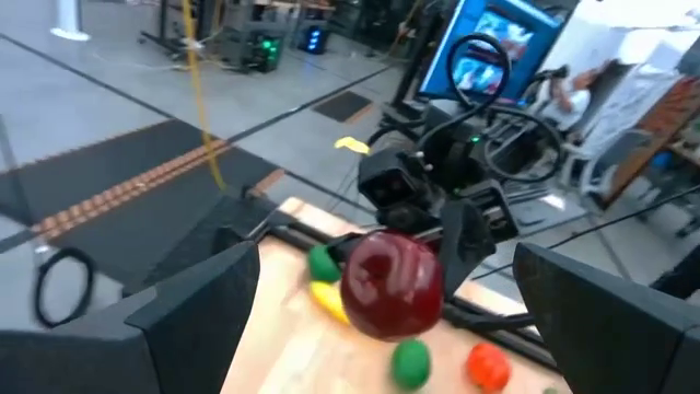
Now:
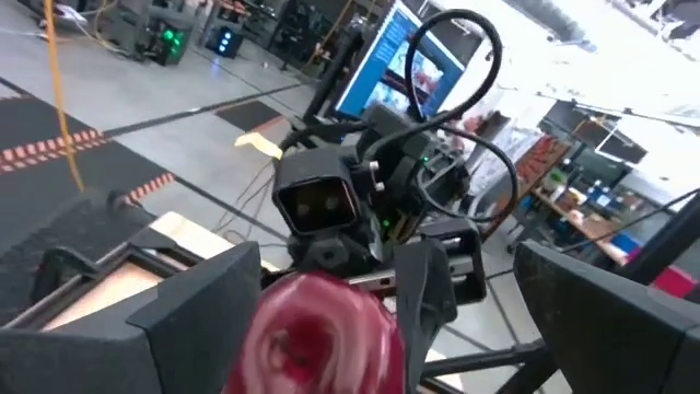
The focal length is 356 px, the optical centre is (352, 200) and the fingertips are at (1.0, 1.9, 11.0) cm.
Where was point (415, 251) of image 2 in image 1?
[453, 208]
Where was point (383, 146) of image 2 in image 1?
[430, 137]
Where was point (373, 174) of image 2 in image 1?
[421, 160]
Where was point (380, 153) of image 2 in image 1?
[428, 144]
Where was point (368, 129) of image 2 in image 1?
[426, 123]
